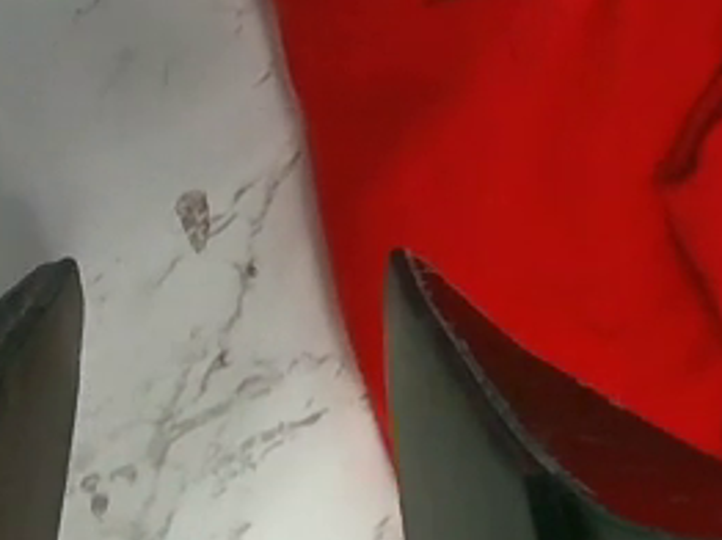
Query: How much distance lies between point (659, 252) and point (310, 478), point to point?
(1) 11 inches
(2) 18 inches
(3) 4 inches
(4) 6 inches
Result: 3
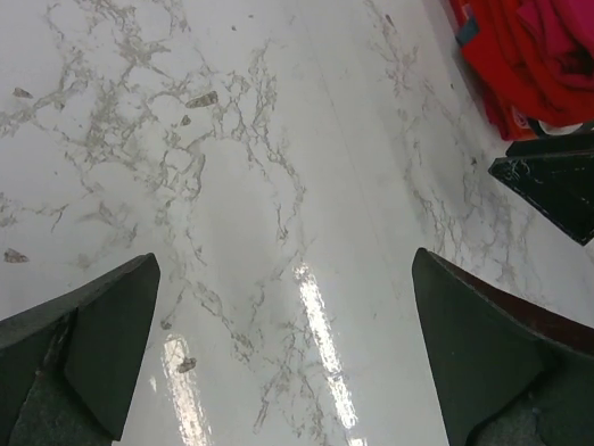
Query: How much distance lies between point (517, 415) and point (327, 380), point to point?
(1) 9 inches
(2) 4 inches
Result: 1
